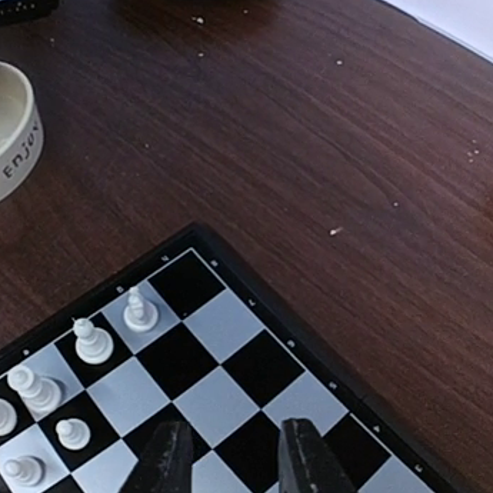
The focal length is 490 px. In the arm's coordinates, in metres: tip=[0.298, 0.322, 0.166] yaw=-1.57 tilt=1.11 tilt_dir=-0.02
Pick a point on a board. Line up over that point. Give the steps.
Board: at (229, 362)
Where the gripper would land: (226, 486)
Offset right in the image ≈ 0.002 m
Offset up in the image ≈ 0.065 m
Image right, in the arm's axes = (cos(yaw), sin(yaw)) = (cos(-1.57), sin(-1.57)) = (0.001, -1.000)
Image up, in the arm's axes = (-sin(yaw), cos(yaw)) = (1.000, 0.001)
Move = offset right * image right + offset up * image up = 0.002 * (0.001, -1.000) + 0.065 * (1.000, 0.001) = (0.065, -0.002) m
Goal = tip + move = (0.298, 0.322) + (0.065, -0.002) = (0.363, 0.320) m
Length of the move = sqrt(0.065^2 + (-0.002)^2) = 0.065 m
Lined up before the move (within 0.02 m)? 0.065 >= 0.02, so no
